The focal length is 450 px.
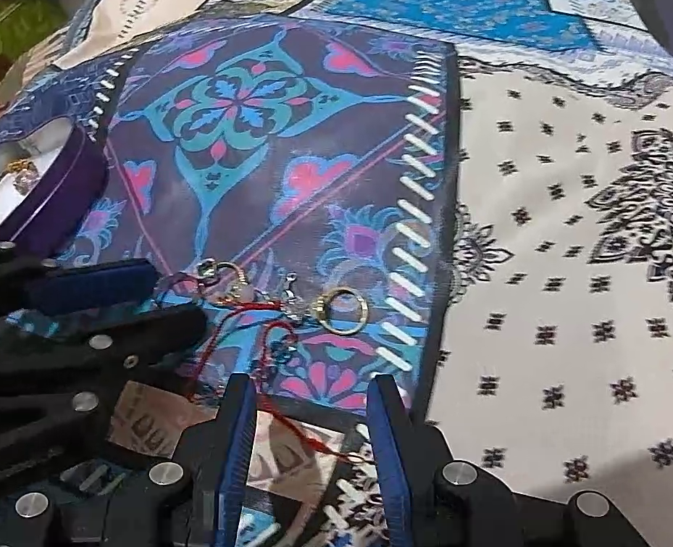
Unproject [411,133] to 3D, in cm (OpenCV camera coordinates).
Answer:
(3.2, -6.0, 18.4)

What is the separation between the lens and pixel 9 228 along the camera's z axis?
0.174m

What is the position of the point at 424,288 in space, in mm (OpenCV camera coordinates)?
(33, 6, 167)

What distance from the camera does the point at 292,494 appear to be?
131mm

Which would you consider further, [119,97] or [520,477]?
[119,97]

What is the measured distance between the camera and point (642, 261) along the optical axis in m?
0.112

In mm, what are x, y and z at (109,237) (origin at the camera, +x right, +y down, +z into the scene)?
(-112, -18, 201)

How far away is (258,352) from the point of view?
16.2cm

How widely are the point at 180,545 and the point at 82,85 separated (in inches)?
11.90

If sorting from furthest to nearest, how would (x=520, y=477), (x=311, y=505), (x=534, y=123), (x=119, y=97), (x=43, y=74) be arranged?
(x=43, y=74)
(x=119, y=97)
(x=534, y=123)
(x=311, y=505)
(x=520, y=477)

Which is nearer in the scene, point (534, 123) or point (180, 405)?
point (180, 405)

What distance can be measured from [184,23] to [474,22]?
249mm

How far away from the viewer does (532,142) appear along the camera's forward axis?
0.564 ft

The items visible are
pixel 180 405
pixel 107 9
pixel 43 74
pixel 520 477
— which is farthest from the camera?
pixel 107 9

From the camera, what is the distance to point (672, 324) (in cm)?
9.7

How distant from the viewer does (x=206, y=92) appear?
21.7 centimetres

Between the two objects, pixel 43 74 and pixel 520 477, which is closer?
pixel 520 477

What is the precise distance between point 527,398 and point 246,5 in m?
0.387

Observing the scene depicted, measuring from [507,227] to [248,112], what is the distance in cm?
12.9

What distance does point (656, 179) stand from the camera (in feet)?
0.427

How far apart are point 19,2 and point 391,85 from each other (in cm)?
173.8

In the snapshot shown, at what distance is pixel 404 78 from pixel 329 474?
17.6 centimetres

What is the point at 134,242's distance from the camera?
196 mm
